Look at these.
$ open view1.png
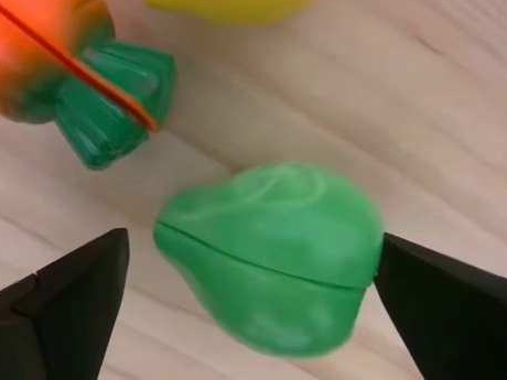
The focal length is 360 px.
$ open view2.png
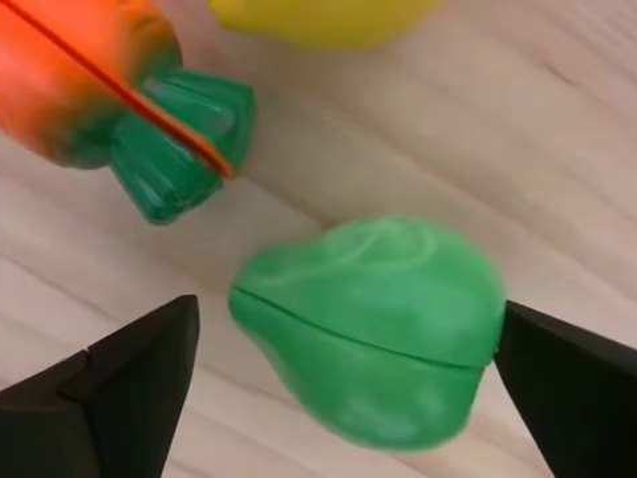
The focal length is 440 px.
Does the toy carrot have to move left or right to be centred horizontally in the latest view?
right
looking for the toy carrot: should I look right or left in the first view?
left
